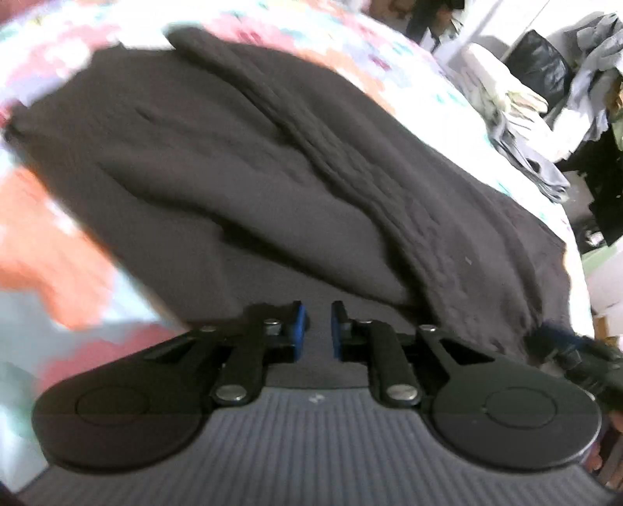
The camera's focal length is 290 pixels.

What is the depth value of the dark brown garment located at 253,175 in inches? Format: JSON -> {"result_in": 8.1}
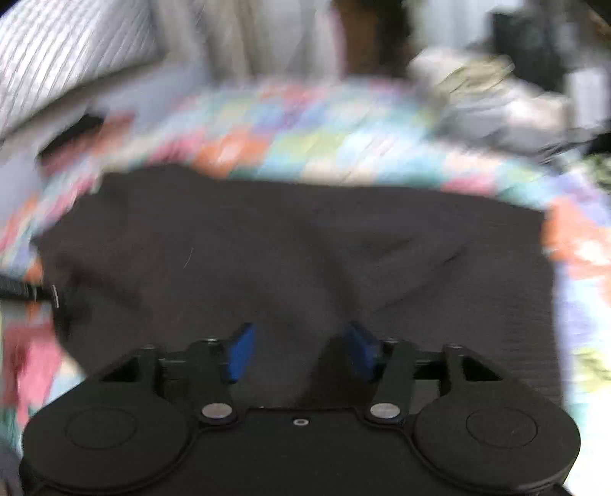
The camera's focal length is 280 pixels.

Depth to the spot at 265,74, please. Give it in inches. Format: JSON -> {"result_in": 54.4}
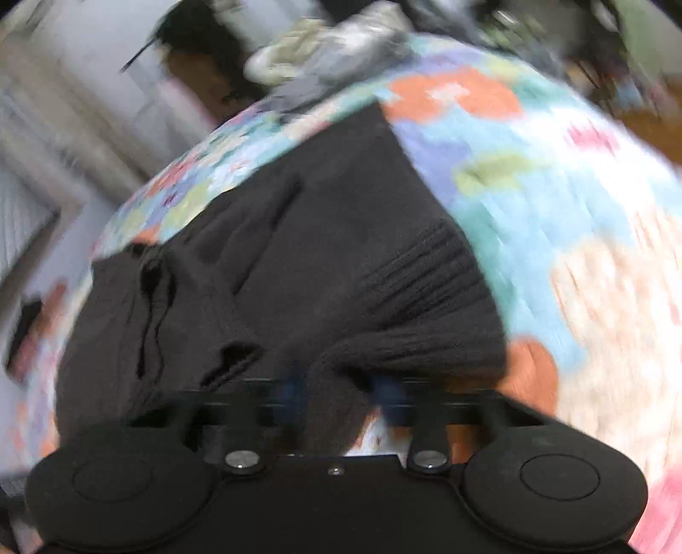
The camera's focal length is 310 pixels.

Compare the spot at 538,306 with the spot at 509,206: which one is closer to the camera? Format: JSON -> {"result": "spot at 538,306"}
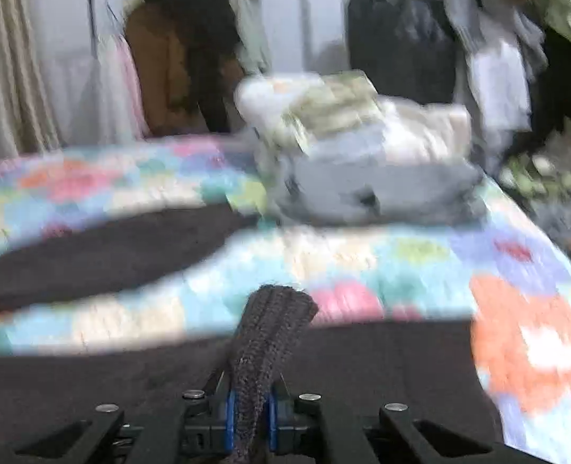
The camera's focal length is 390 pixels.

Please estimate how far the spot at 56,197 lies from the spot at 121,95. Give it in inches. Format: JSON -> {"result_in": 23.5}
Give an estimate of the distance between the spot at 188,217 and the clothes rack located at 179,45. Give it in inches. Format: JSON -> {"result_in": 33.4}
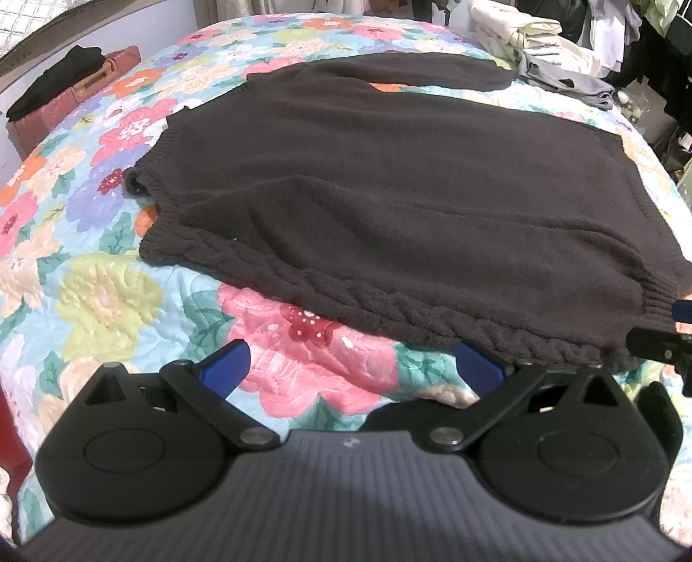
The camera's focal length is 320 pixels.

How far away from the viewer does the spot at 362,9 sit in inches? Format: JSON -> {"result_in": 40.2}
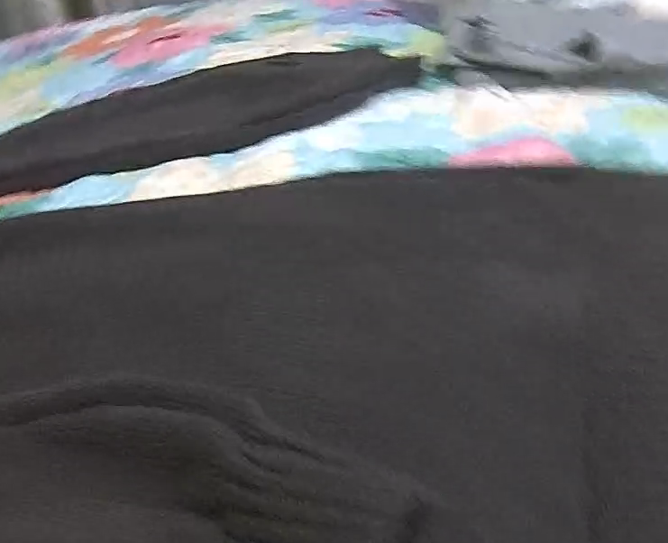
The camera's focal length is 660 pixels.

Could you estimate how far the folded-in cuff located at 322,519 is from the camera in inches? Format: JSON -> {"result_in": 7.1}
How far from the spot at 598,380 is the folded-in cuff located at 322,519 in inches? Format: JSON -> {"result_in": 4.1}
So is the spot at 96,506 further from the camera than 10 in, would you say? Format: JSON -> {"result": false}
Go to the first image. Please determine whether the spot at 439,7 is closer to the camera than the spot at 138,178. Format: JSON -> {"result": false}
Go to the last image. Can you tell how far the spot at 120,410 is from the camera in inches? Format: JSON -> {"result_in": 8.9}
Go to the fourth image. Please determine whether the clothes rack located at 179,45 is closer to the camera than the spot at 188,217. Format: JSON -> {"result": false}
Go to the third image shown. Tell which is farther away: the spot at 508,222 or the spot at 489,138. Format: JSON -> {"result": "spot at 489,138"}
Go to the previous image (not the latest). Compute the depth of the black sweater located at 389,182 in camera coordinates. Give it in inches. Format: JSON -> {"result_in": 12.6}
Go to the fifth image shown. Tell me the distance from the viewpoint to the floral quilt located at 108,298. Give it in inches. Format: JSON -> {"result_in": 9.6}
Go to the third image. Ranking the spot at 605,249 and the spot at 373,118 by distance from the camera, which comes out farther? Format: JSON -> {"result": "spot at 373,118"}
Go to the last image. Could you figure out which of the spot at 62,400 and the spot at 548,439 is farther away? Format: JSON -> {"result": "spot at 62,400"}
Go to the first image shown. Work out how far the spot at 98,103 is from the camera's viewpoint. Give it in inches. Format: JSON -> {"result_in": 7.3}
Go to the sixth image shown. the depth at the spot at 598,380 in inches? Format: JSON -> {"result_in": 8.4}
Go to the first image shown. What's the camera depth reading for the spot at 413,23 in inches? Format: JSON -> {"result_in": 36.0}
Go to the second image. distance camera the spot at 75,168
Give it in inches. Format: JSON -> {"result_in": 24.0}
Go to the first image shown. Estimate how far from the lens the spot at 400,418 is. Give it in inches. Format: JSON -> {"result_in": 2.0}
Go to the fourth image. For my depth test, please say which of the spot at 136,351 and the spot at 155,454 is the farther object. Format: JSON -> {"result": "spot at 136,351"}
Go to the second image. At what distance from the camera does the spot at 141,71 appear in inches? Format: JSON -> {"result_in": 41.2}
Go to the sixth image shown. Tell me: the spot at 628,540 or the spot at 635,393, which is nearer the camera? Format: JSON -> {"result": "spot at 628,540"}
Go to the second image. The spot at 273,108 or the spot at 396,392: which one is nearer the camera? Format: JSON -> {"result": "spot at 396,392"}
